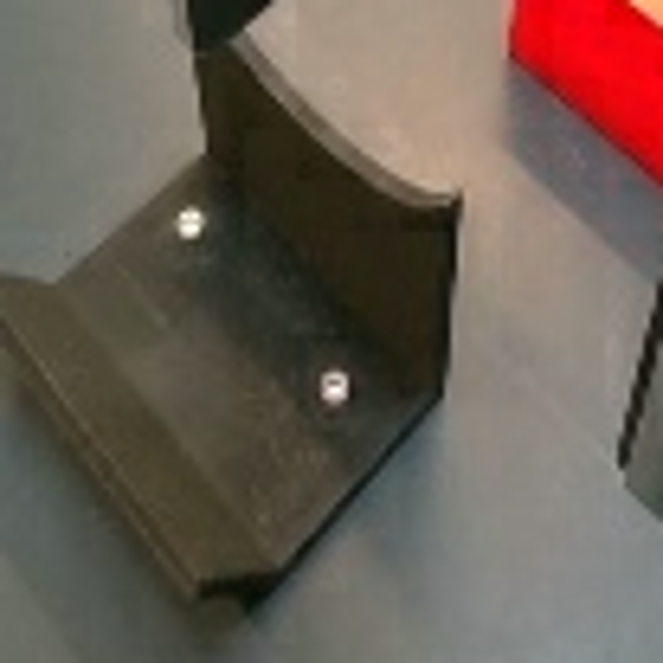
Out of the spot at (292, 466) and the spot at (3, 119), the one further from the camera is the spot at (3, 119).
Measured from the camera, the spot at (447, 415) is 33.9 cm away.
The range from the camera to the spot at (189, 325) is 35.1 cm.
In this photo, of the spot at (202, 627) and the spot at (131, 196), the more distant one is the spot at (131, 196).
